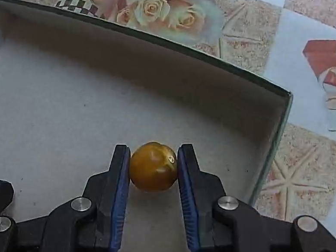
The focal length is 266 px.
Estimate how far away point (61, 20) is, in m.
0.153
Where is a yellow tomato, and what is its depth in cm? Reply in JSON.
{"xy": [153, 167], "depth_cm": 10.7}
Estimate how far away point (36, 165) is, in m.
0.157
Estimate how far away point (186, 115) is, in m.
0.141
